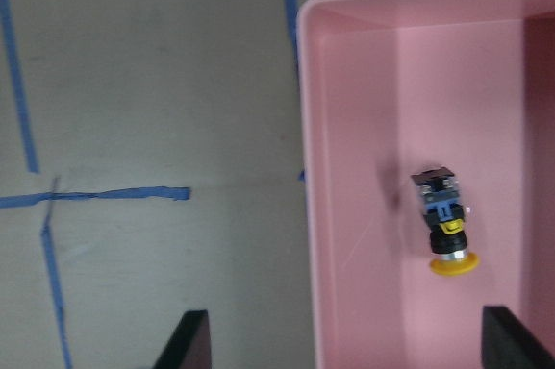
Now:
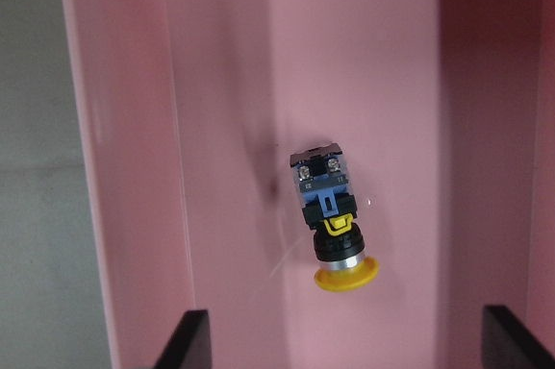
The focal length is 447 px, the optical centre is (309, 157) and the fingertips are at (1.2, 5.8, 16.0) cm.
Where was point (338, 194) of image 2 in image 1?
[451, 204]
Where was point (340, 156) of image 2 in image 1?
[452, 177]
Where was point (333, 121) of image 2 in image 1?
[442, 151]
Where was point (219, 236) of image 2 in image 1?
[354, 236]
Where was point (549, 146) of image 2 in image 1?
out of view
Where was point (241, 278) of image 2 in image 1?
[370, 267]
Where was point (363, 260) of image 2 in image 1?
[467, 254]
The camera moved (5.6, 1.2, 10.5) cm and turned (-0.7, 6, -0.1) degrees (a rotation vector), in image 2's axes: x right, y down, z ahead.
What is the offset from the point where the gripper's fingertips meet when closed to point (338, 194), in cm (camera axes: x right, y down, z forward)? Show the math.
In image 1: (451, 204)
Lens distortion: small
Corrected for the turn = (451, 204) rotated by (0.7, -6, 0.1) degrees = (401, 197)
Disparity in x = 401 - 338 = 63 px
Pixels from centre = 401 - 309 = 92 px
Depth = (focal length × move right - pixels from centre × move ahead) / disparity = (447 × 5.6 - 92 × 10.5) / 63 = (2503.2 - 966) / 63 = 1537.2 / 63 = 24.4 cm
Right of the camera = (x - centre x) × depth / focal length = (338 - 309) × 24.4 / 447 = 1.6 cm
Down from the camera = (y - centre y) × depth / focal length = (194 - 157) × 24.4 / 447 = 2.0 cm
Offset = (right, down, depth) - fingertips = (1.6, 2.0, 24.4) - (1.2, 5.8, 16.0) = (0.4, -3.8, 8.4) cm
Would closing now pinch that exact spot? no
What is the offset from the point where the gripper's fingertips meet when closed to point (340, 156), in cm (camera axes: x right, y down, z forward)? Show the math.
In image 1: (452, 177)
Lens distortion: small
Corrected for the turn = (452, 177) rotated by (0.7, -6, 0.1) degrees = (402, 171)
Disparity in x = 402 - 340 = 62 px
Pixels from centre = 402 - 309 = 93 px
Depth = (focal length × move right - pixels from centre × move ahead) / disparity = (447 × 5.6 - 93 × 10.5) / 62 = (2503.2 - 976.5) / 62 = 1526.7 / 62 = 24.6 cm
Right of the camera = (x - centre x) × depth / focal length = (340 - 309) × 24.6 / 447 = 1.7 cm
Down from the camera = (y - centre y) × depth / focal length = (156 - 157) × 24.6 / 447 = -0.1 cm
Offset = (right, down, depth) - fingertips = (1.7, -0.1, 24.6) - (1.2, 5.8, 16.0) = (0.5, -5.9, 8.6) cm
Would closing now pinch that exact spot? no
